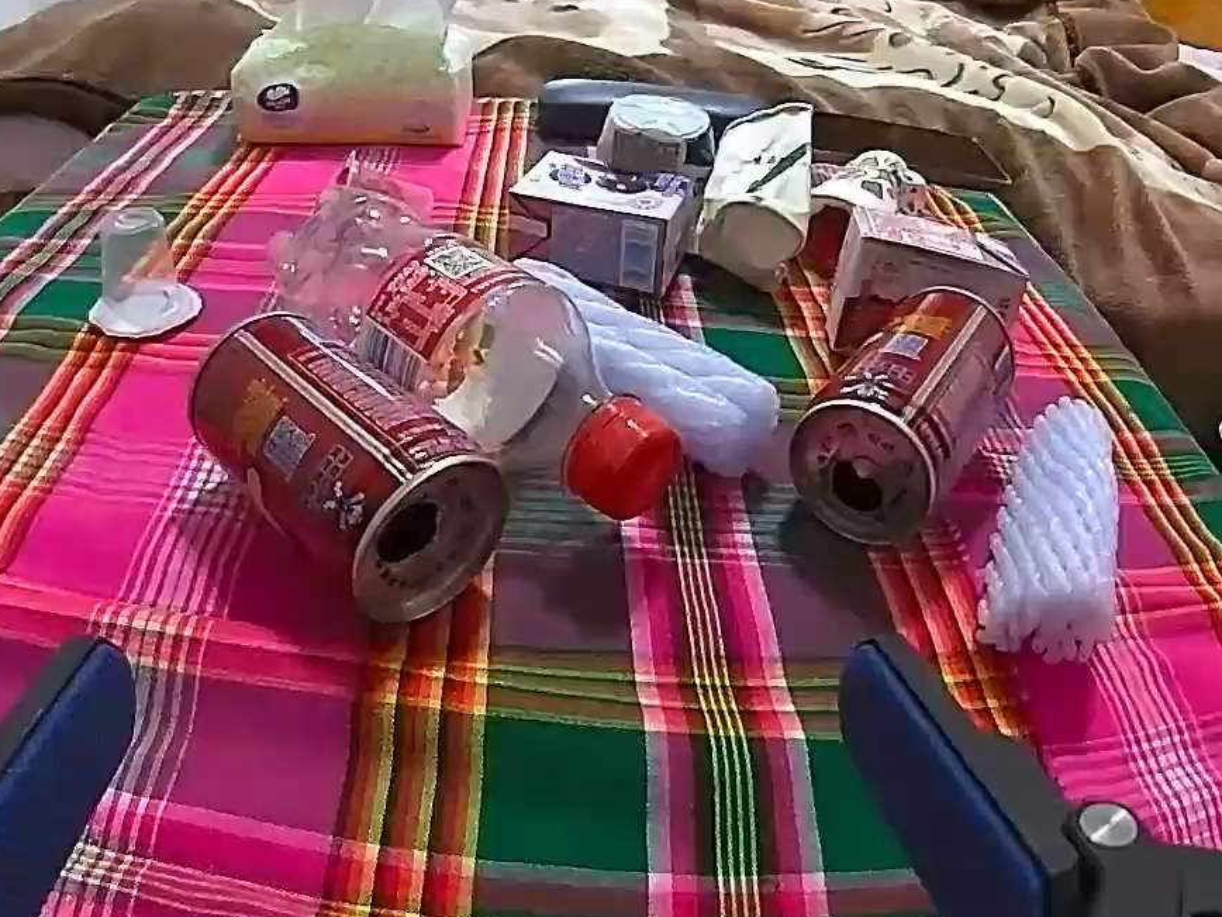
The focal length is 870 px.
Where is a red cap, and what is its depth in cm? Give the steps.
Pixel: (622, 457)
Opposite edges: (591, 505), (655, 410)
Span in the image = √((655 − 591)² + (505 − 410)²) = 115 px
Real span ≈ 2.9 cm
Depth = focal length × real span ÷ span in the image = 870 × 2.9 ÷ 115 = 21.9 cm
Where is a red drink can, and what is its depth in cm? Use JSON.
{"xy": [356, 469], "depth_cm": 19.5}
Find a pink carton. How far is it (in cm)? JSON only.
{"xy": [896, 252], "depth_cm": 29.3}
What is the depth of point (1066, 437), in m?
0.238
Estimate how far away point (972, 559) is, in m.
0.234
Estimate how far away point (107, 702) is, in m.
0.099
